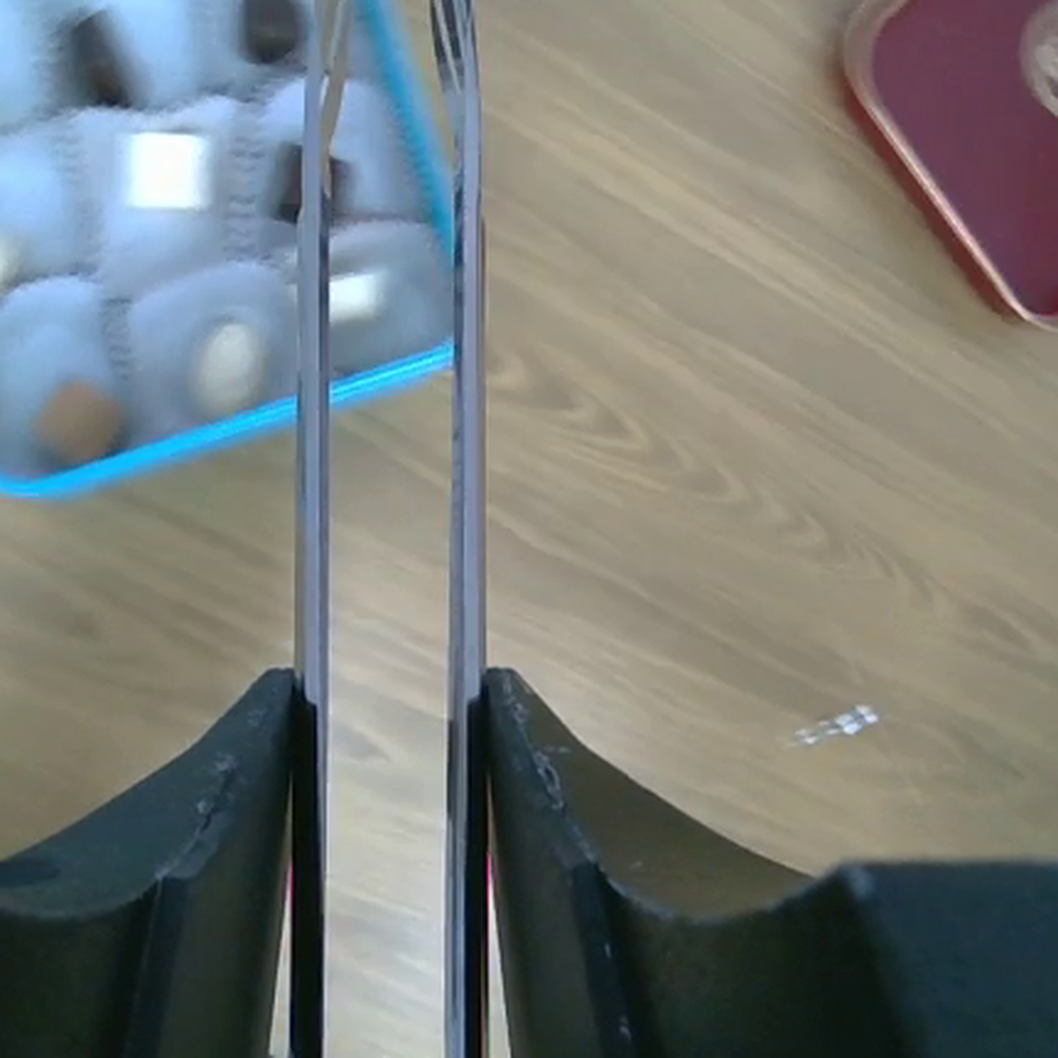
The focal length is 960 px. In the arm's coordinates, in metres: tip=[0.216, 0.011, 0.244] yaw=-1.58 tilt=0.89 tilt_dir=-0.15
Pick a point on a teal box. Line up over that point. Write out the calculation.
Teal box: at (195, 433)
Going straight down, the gripper lands at: (287, 604)
Offset right in the picture: about -0.035 m
Offset up in the picture: about 0.061 m
Picture right, in the arm's axes = (cos(yaw), sin(yaw)) = (cos(-1.58), sin(-1.58)) = (-0.009, -1.000)
Picture up, in the arm's axes = (-sin(yaw), cos(yaw)) = (1.000, -0.009)
Move = offset right * picture right + offset up * picture up = -0.035 * (-0.009, -1.000) + 0.061 * (1.000, -0.009) = (0.061, 0.034) m
New position = tip + move = (0.216, 0.011) + (0.061, 0.034) = (0.277, 0.045) m
Distance to move = sqrt(0.061^2 + 0.034^2) = 0.070 m
Already lined up (within 0.02 m)? 0.070 >= 0.02, so no
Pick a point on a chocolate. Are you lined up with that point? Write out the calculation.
Chocolate: at (229, 359)
Going straight down, the gripper lands at: (287, 604)
Offset right in the picture: about -0.023 m
Offset up in the picture: about 0.093 m
Picture right, in the arm's axes = (cos(yaw), sin(yaw)) = (cos(-1.58), sin(-1.58)) = (-0.009, -1.000)
Picture up, in the arm's axes = (-sin(yaw), cos(yaw)) = (1.000, -0.009)
Move = offset right * picture right + offset up * picture up = -0.023 * (-0.009, -1.000) + 0.093 * (1.000, -0.009) = (0.093, 0.022) m
New position = tip + move = (0.216, 0.011) + (0.093, 0.022) = (0.309, 0.033) m
Distance to move = sqrt(0.093^2 + 0.022^2) = 0.096 m
Lined up (within 0.02 m)? 0.096 >= 0.02, so no
